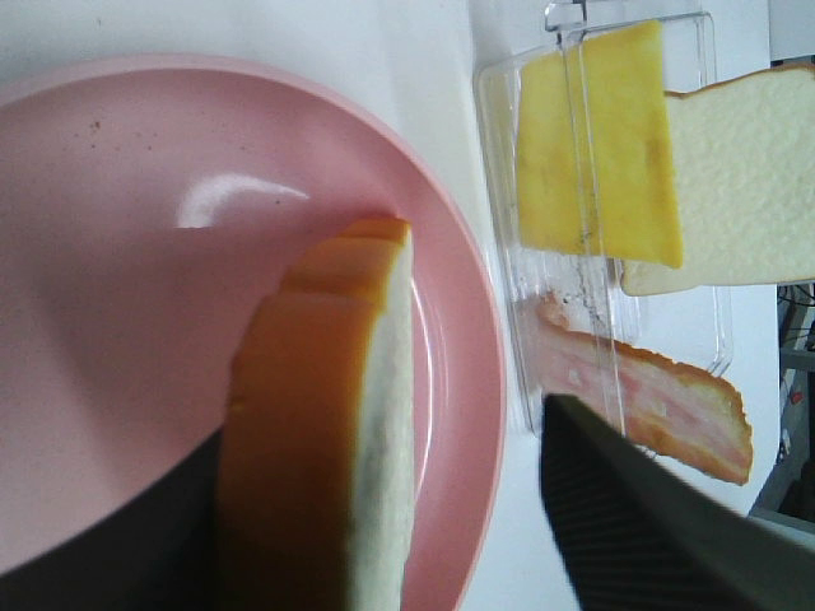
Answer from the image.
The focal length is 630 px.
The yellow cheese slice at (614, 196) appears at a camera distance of 9.0 inches.
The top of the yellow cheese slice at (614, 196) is 3.2 inches above the table.
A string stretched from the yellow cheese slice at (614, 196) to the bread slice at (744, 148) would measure 4.6 inches.
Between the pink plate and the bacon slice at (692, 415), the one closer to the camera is the pink plate.
